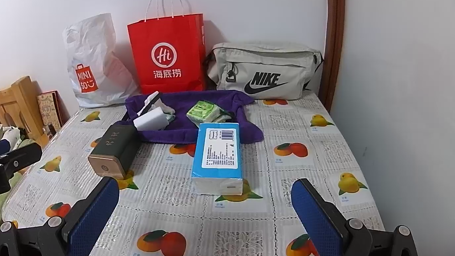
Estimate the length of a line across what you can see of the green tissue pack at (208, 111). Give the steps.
True size ≈ 9.5 cm
Edges: (187, 116), (223, 109)
Size in the image = √((223 - 187)² + (116 - 109)²) = 37 px
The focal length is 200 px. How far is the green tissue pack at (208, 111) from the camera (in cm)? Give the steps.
Depth = focal length × true size / size in the image = 200 × 9.5 / 37 = 51.4 cm
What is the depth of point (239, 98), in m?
0.622
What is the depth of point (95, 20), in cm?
51.5
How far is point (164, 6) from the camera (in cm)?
64.6
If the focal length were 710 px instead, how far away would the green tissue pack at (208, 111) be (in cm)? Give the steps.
Depth = focal length × true size / size in the image = 710 × 9.5 / 37 = 182.3 cm
